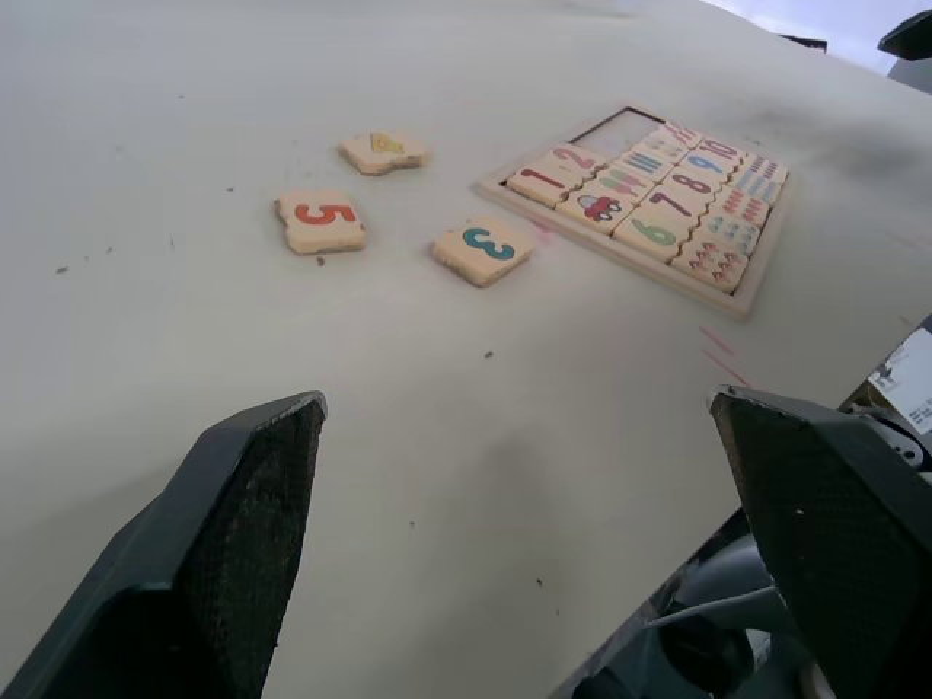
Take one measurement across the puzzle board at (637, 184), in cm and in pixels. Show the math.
Real span ≈ 12.5 cm
Edge pixels: (548, 144), (773, 246)
Apparent span = √((773 − 548)² + (246 − 144)²) = 247 px
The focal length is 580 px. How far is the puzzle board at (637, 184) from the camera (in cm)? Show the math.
Depth = focal length × real span ÷ apparent span = 580 × 12.5 ÷ 247 = 29.4 cm
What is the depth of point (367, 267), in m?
0.200
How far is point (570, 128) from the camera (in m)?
0.336
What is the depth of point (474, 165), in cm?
27.5
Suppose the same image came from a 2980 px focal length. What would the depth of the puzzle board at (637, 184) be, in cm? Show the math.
Depth = focal length × real span ÷ apparent span = 2980 × 12.5 ÷ 247 = 150.8 cm
